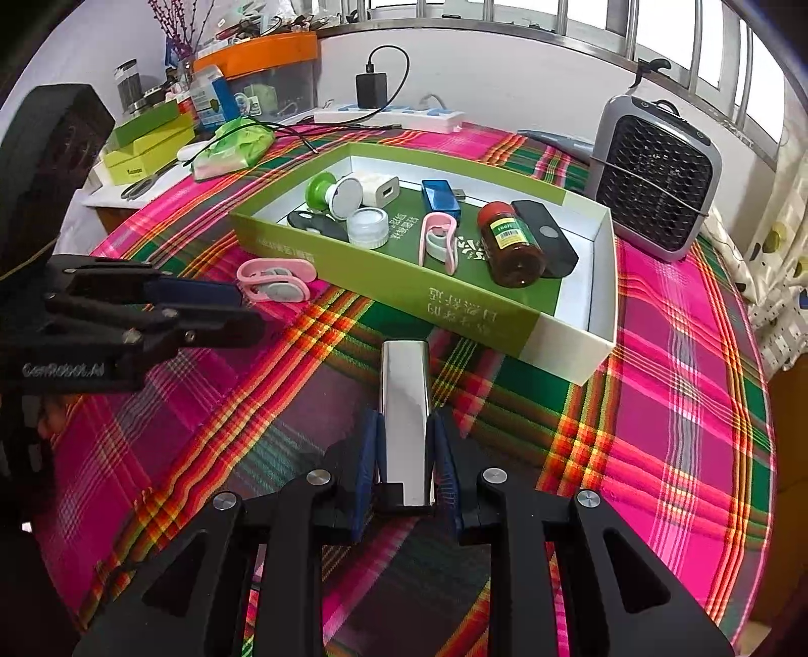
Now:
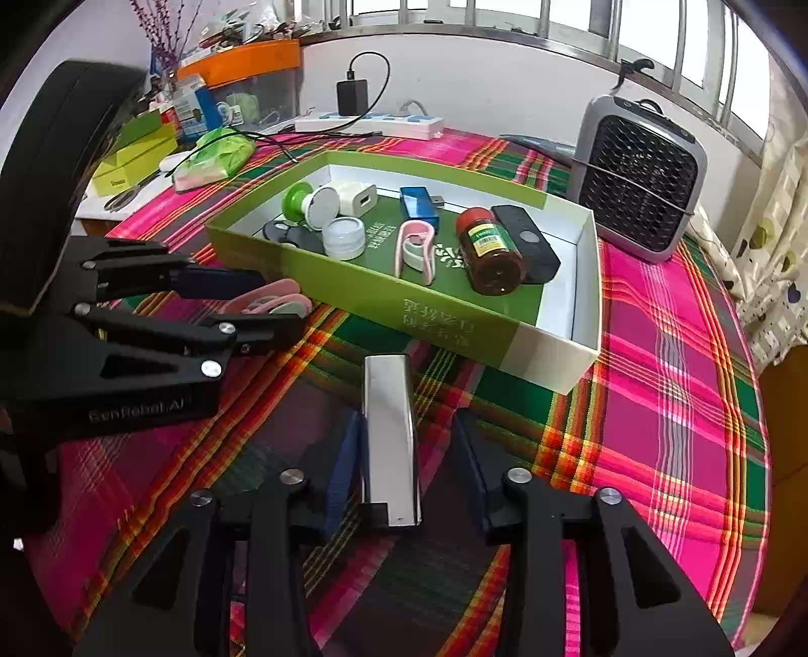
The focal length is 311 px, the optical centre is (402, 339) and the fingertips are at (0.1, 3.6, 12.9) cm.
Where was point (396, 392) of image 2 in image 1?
[413, 376]
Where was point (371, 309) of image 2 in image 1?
[396, 297]
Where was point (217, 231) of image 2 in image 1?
[241, 218]
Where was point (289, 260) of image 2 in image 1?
[314, 247]
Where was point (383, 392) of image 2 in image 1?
[400, 376]
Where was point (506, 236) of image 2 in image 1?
[527, 230]
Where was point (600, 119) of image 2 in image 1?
[617, 119]
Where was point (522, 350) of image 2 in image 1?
[541, 341]
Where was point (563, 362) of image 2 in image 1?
[580, 353]
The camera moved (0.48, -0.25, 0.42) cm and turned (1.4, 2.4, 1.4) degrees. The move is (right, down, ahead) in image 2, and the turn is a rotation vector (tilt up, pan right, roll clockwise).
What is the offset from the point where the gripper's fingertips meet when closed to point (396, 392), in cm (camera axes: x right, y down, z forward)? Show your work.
In image 1: (413, 376)
Lens distortion: too large to triangulate
Depth ≈ 12.4 cm
Right of the camera = (x - centre x) × depth / focal length = (396 - 402) × 12.4 / 311 = -0.2 cm
Down from the camera = (y - centre y) × depth / focal length = (392 - 339) × 12.4 / 311 = 2.1 cm
From the fingertips = (right, down, depth) - fingertips = (-0.2, 2.1, 12.4) - (0.1, 3.6, 12.9) = (-0.3, -1.5, -0.5) cm
Between the fingers? maybe
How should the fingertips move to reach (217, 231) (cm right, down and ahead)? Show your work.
In image 1: (241, 218)
Lens distortion: too large to triangulate
Depth ≈ 16.6 cm
Right of the camera ≈ -11.9 cm
Down from the camera ≈ -6.9 cm
From the fingertips = (right, down, depth) - fingertips = (-11.9, -6.9, 16.6) - (0.1, 3.6, 12.9) = (-12.0, -10.5, 3.7) cm
Between the fingers? no
